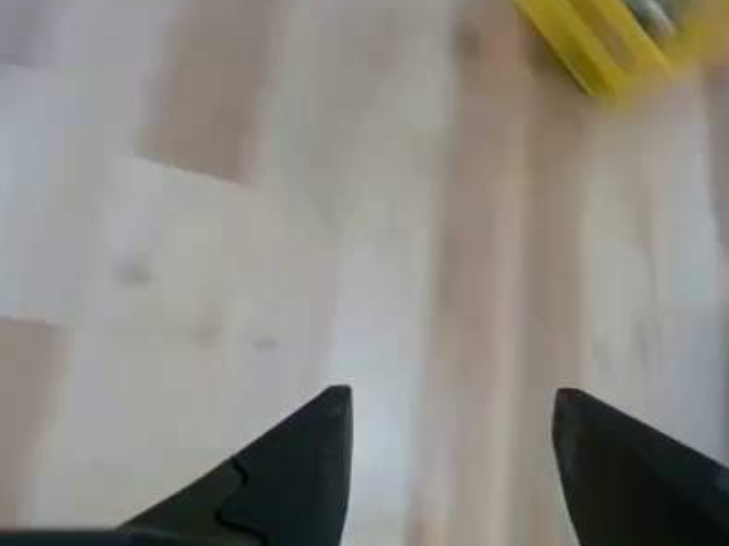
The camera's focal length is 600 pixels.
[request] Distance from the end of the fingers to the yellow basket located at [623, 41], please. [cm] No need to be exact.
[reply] 27
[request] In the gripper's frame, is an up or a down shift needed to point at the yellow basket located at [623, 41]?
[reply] up
